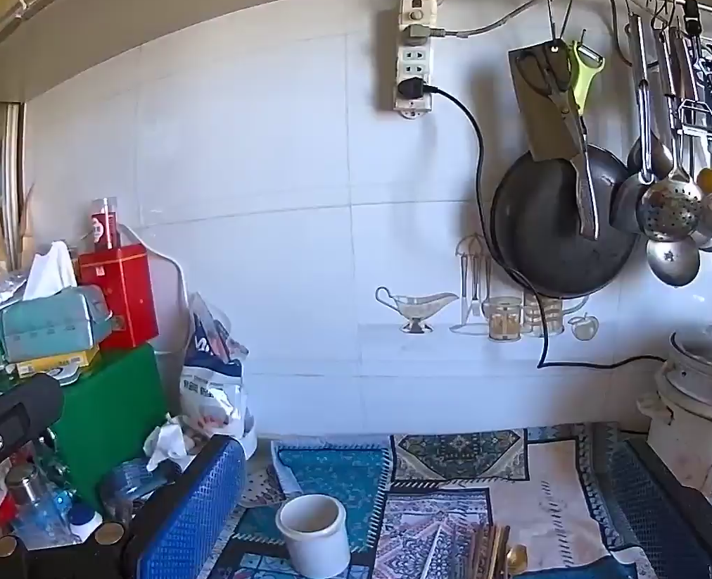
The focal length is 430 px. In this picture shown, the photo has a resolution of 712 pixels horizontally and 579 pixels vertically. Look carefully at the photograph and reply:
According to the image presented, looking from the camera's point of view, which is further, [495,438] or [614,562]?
[495,438]

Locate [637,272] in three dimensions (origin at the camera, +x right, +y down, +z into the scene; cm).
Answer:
(45.4, -3.5, 60.0)

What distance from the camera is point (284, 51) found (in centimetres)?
65.4

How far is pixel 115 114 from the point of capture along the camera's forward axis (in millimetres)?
749

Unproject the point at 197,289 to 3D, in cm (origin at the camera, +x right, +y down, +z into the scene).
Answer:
(-30.0, -0.4, 78.1)

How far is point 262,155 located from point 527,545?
734mm

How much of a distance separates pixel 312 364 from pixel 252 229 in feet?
0.84

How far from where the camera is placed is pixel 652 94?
1.537 ft

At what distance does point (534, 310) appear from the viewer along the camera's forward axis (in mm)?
655

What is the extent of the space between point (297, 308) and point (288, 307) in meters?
0.02

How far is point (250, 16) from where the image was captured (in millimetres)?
651

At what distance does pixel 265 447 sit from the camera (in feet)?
2.60

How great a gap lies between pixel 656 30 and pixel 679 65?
0.216ft

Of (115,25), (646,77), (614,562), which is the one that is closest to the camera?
(614,562)

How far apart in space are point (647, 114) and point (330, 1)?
0.53m

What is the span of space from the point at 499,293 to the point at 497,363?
0.12m

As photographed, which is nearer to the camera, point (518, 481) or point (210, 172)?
point (518, 481)

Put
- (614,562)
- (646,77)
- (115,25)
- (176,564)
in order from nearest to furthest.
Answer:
(176,564), (614,562), (646,77), (115,25)

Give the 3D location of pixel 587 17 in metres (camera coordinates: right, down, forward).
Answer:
(0.347, -0.451, 0.526)

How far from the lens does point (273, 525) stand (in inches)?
23.87

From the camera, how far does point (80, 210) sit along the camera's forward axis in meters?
0.81

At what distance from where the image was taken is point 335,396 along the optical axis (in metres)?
0.77

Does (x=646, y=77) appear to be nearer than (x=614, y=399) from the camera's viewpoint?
Yes
